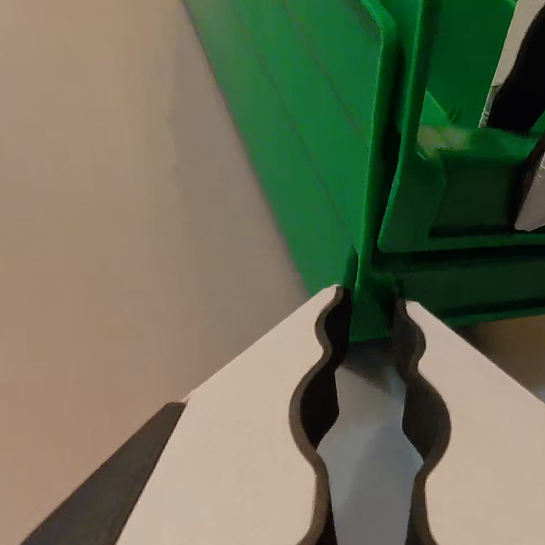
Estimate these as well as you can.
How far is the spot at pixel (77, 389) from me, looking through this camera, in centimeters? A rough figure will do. 17 cm
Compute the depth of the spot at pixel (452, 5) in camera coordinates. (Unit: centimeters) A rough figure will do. 24 cm
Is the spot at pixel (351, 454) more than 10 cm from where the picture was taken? yes
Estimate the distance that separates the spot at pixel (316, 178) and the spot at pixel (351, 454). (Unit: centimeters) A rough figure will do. 8 cm
